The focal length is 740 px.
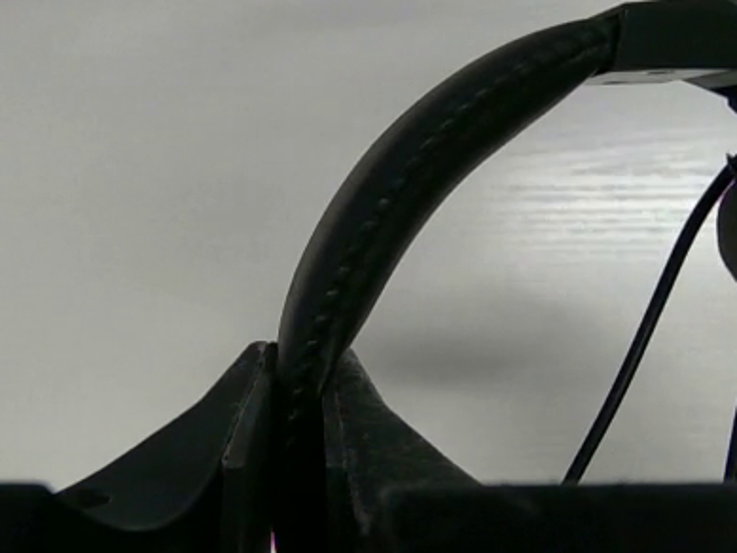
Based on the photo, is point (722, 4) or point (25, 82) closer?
point (722, 4)

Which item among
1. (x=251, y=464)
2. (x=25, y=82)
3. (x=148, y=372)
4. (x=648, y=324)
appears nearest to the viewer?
(x=251, y=464)

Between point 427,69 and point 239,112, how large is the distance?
93 millimetres

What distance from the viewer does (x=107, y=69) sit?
375 mm

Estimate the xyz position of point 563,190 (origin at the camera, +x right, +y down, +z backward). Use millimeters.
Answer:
(88, -39, -339)

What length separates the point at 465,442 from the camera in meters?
0.330

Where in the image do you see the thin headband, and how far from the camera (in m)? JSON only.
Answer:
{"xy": [372, 220], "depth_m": 0.116}

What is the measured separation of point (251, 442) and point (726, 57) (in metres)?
0.098

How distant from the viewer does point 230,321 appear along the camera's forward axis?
1.146 feet

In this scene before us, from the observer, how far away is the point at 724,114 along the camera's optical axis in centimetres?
33.6

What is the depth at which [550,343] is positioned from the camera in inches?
13.04

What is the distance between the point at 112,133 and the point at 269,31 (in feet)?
0.311

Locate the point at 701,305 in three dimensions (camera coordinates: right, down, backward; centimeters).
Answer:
(14.3, 1.3, -32.6)

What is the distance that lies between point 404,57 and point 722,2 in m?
0.245

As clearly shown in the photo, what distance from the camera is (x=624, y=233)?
1.095 ft

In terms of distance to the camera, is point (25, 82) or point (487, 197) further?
point (25, 82)

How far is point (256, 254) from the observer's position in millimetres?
352

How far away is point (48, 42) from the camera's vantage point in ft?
1.251
